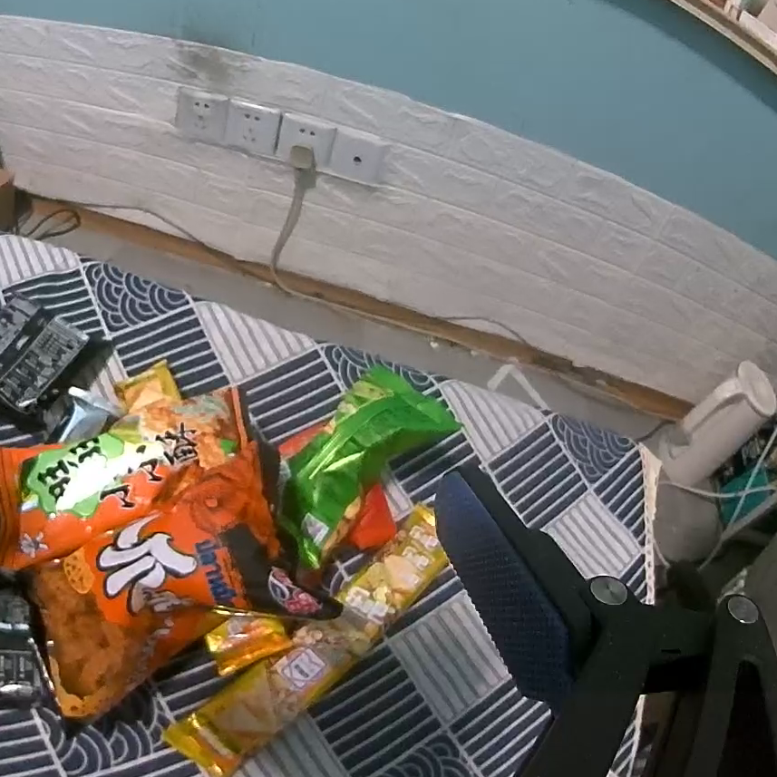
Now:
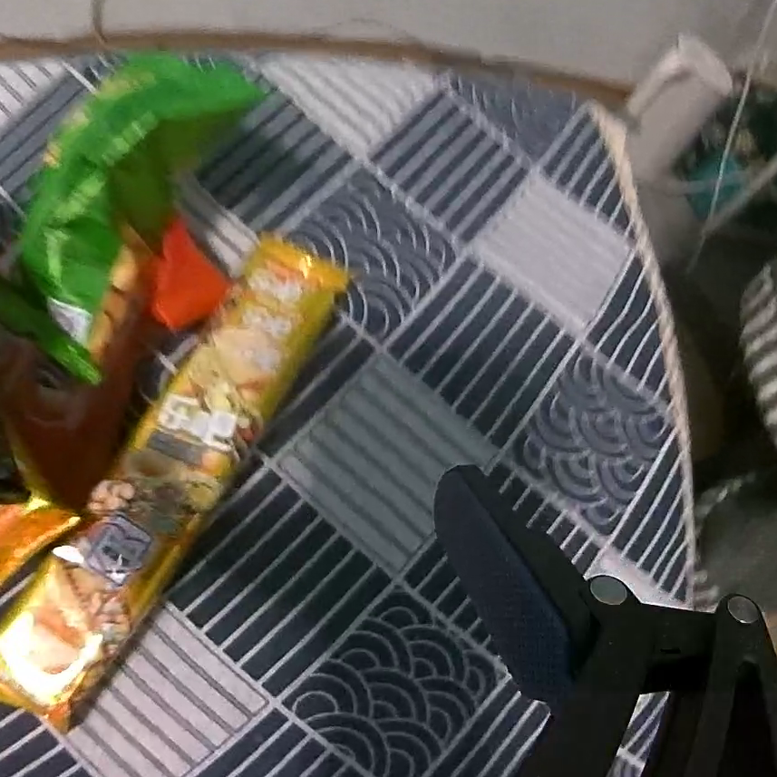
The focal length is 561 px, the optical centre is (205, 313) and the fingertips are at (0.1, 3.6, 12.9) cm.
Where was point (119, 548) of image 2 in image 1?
[304, 666]
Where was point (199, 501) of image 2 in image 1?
[357, 650]
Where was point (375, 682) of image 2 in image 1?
out of view
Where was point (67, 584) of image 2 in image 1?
[267, 682]
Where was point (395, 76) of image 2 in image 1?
[517, 408]
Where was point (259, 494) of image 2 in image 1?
[377, 657]
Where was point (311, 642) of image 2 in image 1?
[386, 753]
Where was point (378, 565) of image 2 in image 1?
[436, 716]
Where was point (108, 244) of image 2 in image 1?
[351, 492]
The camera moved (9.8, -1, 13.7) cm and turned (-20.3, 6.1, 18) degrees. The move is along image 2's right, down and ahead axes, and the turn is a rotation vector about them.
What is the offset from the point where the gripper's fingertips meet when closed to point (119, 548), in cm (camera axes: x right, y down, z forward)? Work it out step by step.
In image 1: (304, 666)
Lens distortion: too large to triangulate
Estimated depth ≈ 18.4 cm
Right of the camera ≈ -3.0 cm
Down from the camera ≈ 8.3 cm
Offset = (right, down, depth) − fingertips = (-3.0, 8.3, 18.4) − (0.1, 3.6, 12.9) = (-3.1, 4.7, 5.5) cm
If I closed now, would that point be between the fingertips? no
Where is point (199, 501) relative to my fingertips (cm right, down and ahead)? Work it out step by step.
In image 1: (357, 650)
Lens distortion: too large to triangulate
Estimated depth ≈ 19.2 cm
Right of the camera ≈ -0.2 cm
Down from the camera ≈ 6.7 cm
Offset = (right, down, depth) − fingertips = (-0.2, 6.7, 19.2) − (0.1, 3.6, 12.9) = (-0.3, 3.1, 6.3) cm
If I closed now, would that point be between the fingertips? no
